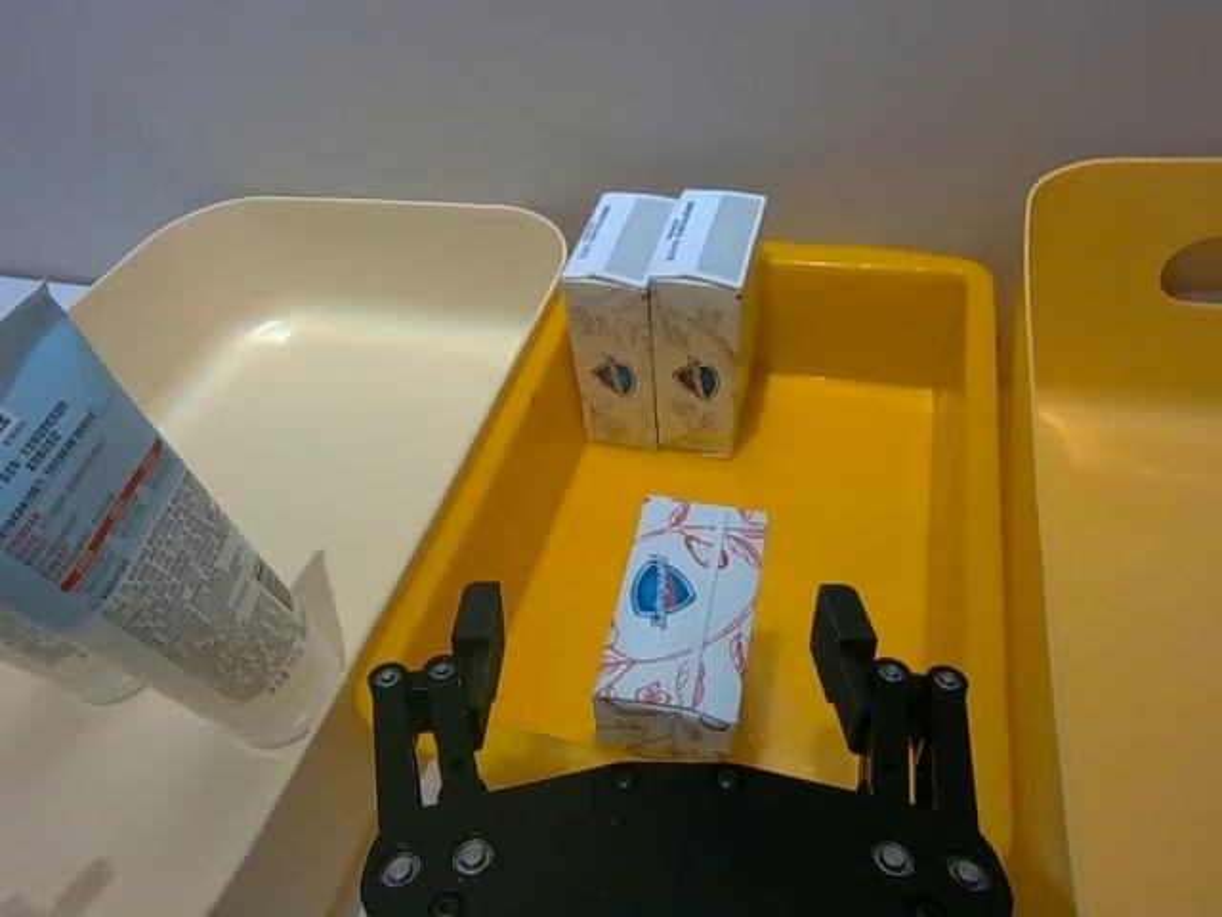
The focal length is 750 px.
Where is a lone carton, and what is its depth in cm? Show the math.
Location: (682, 665)
Edges: (660, 748), (698, 504)
Apparent span = sqrt((698 - 660)^2 + (748 - 504)^2) = 247 px
Real span ≈ 6.4 cm
Depth = focal length * real span / apparent span = 750 * 6.4 / 247 = 19.4 cm
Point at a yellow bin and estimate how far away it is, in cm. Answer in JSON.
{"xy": [860, 518], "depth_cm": 32.0}
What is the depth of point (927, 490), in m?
0.323
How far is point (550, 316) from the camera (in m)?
0.324
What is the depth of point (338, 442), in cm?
39.6
